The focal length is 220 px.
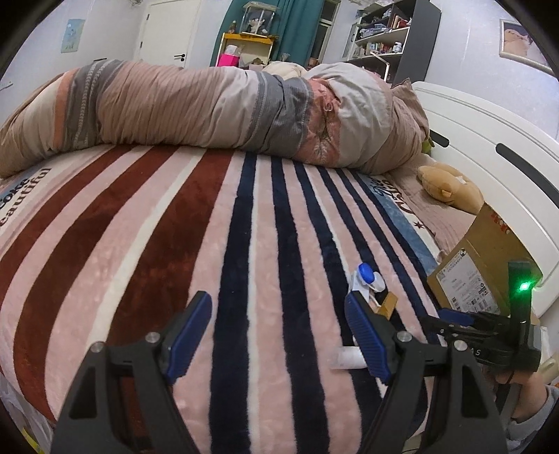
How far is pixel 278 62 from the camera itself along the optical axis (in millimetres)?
1600

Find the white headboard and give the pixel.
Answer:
(489, 157)

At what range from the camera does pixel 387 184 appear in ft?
2.184

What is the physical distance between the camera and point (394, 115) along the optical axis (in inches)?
19.53

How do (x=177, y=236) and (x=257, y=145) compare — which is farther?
(x=257, y=145)

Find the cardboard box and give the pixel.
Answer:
[479, 265]

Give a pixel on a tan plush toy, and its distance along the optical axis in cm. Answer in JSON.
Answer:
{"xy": [451, 187], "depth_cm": 45.5}

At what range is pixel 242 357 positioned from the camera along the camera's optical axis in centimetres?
17.2

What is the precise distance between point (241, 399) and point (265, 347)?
0.059m

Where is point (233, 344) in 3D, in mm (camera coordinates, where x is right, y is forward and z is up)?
(-43, 180, -102)

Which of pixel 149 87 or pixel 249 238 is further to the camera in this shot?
pixel 149 87

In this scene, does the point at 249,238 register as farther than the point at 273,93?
No

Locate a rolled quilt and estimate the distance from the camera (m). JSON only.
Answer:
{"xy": [210, 105], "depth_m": 0.424}

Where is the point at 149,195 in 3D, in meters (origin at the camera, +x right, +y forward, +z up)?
(-0.222, 0.315, 0.070)

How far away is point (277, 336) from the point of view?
0.654 ft

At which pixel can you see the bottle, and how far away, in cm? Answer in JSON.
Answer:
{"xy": [348, 360], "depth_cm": 17.7}

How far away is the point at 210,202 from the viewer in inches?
13.56

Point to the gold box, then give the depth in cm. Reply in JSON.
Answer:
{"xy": [388, 304], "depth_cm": 23.9}

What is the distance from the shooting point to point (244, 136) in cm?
50.1

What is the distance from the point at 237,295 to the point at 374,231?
31.5cm

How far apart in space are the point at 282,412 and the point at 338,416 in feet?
0.181

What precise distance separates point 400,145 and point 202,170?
587 mm

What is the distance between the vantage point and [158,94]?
0.360 m
